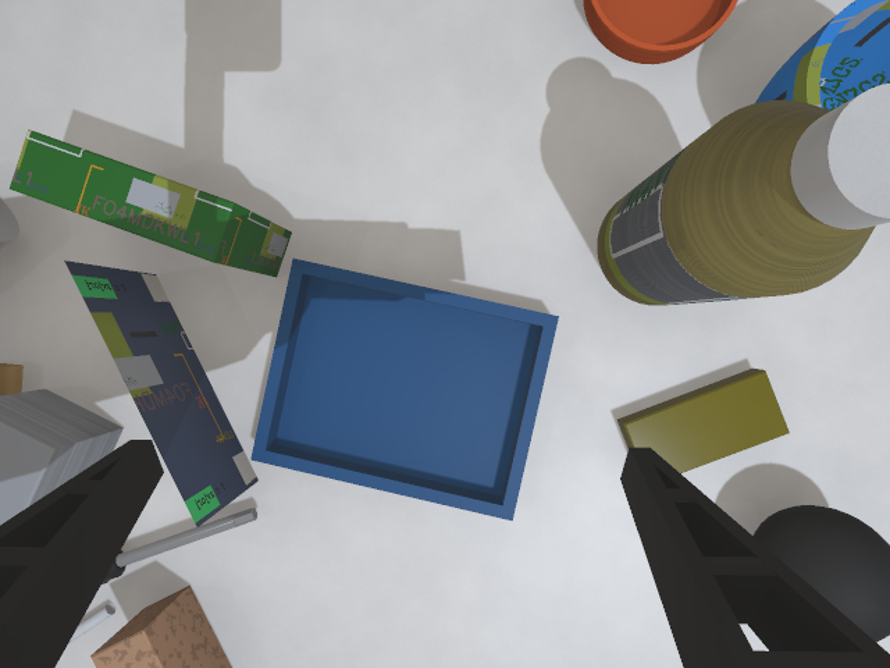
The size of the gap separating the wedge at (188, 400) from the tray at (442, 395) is 1.0 cm.
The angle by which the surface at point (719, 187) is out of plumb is 31 deg.
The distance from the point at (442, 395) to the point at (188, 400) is 12.1 cm.
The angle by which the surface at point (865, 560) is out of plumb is 54 deg.
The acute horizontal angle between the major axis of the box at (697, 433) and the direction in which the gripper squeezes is 22 deg.
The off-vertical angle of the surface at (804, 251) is 31 deg.
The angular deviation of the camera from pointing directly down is 3 deg.
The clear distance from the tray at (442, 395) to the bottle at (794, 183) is 3.3 cm.
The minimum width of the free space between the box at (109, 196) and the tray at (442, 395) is 1.1 cm.
